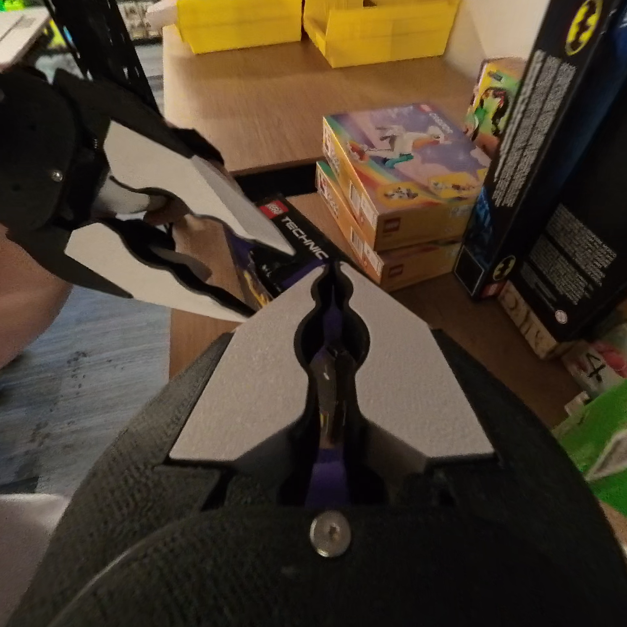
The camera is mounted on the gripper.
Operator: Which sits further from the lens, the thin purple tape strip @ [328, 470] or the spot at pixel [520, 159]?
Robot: The spot at pixel [520, 159]
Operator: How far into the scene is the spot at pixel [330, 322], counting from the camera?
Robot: 6.1 inches
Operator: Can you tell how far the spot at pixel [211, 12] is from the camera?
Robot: 28.6 inches
